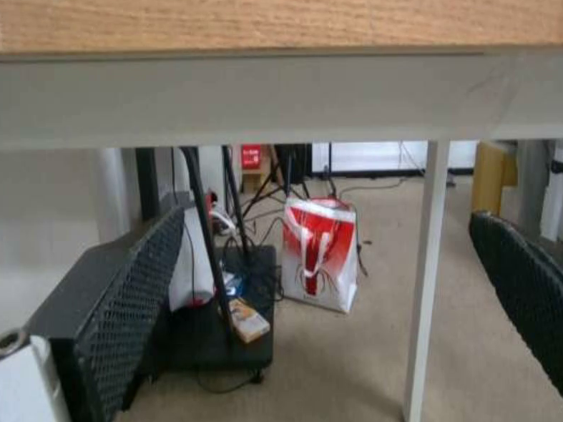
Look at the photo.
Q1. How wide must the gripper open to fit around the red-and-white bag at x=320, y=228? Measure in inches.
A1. About 11.6 in

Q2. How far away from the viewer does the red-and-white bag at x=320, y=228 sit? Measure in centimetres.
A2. About 132.9 cm

